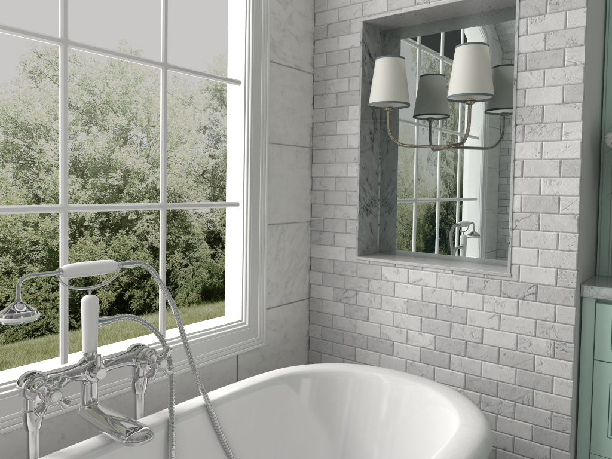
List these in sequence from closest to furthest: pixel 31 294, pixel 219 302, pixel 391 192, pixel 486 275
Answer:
1. pixel 486 275
2. pixel 391 192
3. pixel 31 294
4. pixel 219 302

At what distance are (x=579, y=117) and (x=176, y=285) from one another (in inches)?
288

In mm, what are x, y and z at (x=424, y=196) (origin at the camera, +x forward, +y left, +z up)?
(2461, -551, 51)

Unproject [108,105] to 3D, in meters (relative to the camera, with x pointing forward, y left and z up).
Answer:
(7.33, 2.73, 1.41)

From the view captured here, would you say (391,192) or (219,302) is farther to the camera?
(219,302)

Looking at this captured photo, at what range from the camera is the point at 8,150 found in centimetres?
632

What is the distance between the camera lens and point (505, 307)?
2063 mm

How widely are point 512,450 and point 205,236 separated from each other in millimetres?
7201

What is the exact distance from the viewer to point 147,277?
7.93 metres

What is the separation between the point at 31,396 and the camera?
137 cm

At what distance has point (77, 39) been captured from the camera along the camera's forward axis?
694cm

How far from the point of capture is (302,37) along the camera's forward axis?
8.33 ft

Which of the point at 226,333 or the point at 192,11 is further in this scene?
the point at 192,11

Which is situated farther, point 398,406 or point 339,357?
point 339,357

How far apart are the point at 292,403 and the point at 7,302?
5.61 meters

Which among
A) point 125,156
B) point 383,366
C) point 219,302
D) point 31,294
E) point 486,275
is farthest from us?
point 219,302

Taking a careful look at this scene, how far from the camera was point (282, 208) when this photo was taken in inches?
97.1

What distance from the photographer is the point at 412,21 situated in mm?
2428

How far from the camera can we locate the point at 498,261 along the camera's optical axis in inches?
89.0

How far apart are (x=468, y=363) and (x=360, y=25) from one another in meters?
1.56

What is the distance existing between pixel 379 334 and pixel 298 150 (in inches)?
37.1

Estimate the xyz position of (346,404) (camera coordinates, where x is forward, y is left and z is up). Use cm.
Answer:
(208, -16, -77)

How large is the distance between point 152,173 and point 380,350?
20.4 feet
